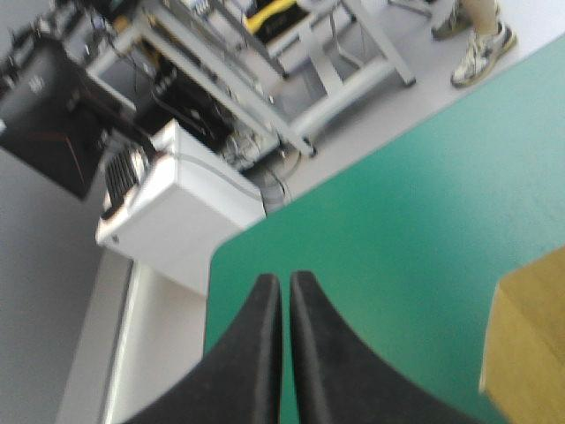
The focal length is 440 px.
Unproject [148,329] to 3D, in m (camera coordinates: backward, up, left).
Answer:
(-2.060, -0.652, 0.611)

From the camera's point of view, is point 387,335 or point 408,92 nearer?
point 387,335

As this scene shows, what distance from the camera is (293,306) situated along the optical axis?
98 mm

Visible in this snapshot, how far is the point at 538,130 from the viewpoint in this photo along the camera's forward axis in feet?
1.43

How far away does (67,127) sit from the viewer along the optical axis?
146.2 centimetres

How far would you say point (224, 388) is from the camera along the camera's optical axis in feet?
0.22

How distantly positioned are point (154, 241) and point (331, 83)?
1.07 meters

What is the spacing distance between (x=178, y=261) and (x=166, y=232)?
171mm

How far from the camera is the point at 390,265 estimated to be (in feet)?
1.50

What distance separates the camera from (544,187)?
401 millimetres

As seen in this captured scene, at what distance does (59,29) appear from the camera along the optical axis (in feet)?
5.07

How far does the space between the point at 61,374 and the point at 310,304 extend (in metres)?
2.33

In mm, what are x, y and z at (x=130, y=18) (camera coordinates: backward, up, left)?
(-1480, 579, 500)

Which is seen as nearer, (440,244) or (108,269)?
(440,244)

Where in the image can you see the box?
(530, 345)

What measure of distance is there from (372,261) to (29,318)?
2030 millimetres

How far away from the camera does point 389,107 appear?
69.40 inches

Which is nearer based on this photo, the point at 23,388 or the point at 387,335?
the point at 387,335
